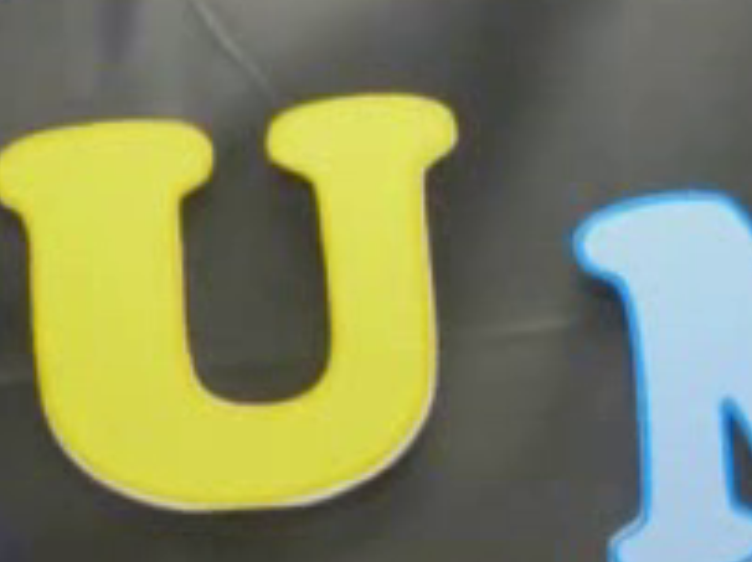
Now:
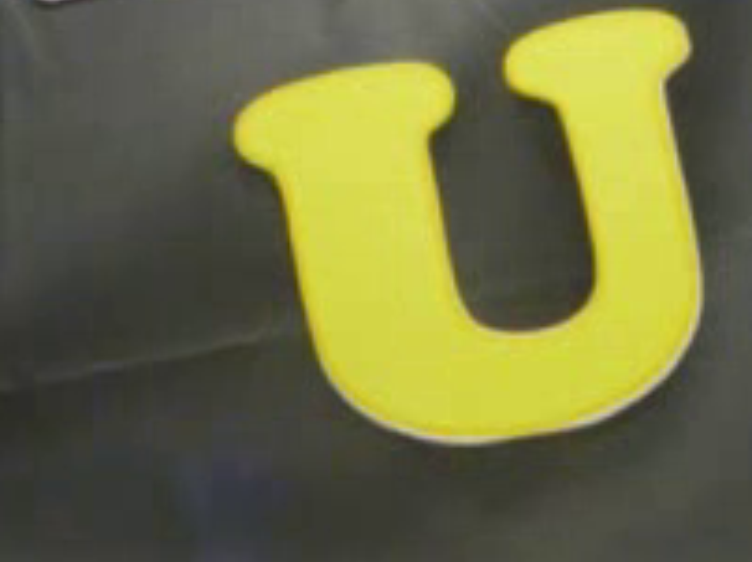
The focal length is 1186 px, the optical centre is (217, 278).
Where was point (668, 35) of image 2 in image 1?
[436, 124]
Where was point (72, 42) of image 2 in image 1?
out of view
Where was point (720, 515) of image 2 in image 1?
out of view
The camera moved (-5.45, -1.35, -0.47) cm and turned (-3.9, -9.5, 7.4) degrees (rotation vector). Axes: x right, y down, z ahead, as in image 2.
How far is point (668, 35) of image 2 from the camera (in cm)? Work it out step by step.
In image 1: (436, 124)
Lens distortion: too large to triangulate
Depth by eye ≈ 83.1 cm
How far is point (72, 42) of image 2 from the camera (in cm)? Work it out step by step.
In image 1: out of view, so can't triangulate
Depth by eye ≈ 106.0 cm
